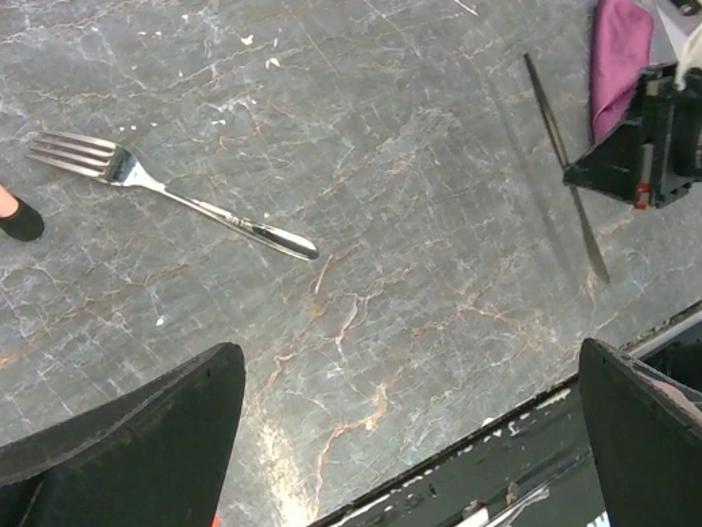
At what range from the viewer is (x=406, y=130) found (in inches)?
20.04

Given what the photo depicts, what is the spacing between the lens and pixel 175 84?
0.429 meters

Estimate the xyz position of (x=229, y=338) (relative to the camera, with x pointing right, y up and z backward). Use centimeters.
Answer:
(-7.9, -5.1, -39.8)

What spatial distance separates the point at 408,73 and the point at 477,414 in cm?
30.5

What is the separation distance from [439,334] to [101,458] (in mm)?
401

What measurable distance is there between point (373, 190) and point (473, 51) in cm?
20.4

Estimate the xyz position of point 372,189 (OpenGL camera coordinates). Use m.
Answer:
(0.019, 0.060, -0.478)

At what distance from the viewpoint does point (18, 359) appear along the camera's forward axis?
1.135 feet

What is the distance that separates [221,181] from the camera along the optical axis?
1.393 feet

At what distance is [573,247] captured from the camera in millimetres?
565

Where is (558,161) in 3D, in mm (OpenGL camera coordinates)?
(216, 106, -587)

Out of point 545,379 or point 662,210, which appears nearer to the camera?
point 545,379

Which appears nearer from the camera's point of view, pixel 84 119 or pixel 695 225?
pixel 84 119

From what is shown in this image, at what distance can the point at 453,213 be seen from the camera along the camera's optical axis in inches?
19.99

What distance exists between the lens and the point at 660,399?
95 millimetres

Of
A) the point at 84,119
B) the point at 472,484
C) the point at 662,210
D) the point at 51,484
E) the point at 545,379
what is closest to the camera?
the point at 51,484

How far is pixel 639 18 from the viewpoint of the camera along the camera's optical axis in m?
0.680

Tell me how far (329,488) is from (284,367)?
89 mm

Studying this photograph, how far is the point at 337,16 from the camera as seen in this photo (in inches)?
19.99

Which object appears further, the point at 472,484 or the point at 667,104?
the point at 472,484

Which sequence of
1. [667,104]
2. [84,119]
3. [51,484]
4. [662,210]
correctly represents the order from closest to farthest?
[51,484]
[667,104]
[84,119]
[662,210]

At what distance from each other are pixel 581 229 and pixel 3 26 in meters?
0.501

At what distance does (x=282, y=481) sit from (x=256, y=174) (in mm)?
216
